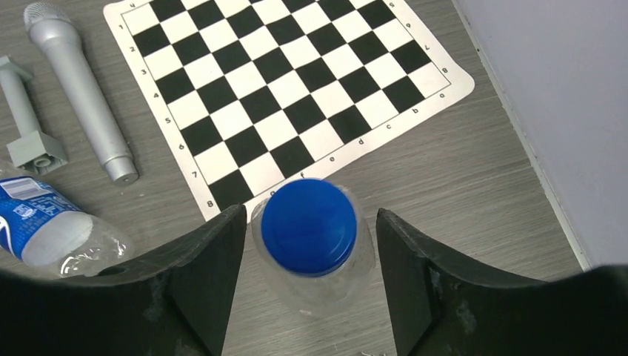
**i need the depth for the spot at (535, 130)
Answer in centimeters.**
36.0 centimeters

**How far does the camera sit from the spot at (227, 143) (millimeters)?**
352 millimeters

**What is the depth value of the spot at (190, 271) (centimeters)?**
8.7 centimeters

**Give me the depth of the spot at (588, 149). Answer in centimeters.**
30.8 centimeters

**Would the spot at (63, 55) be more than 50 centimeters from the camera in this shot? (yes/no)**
no

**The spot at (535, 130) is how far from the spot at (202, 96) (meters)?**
0.382 meters

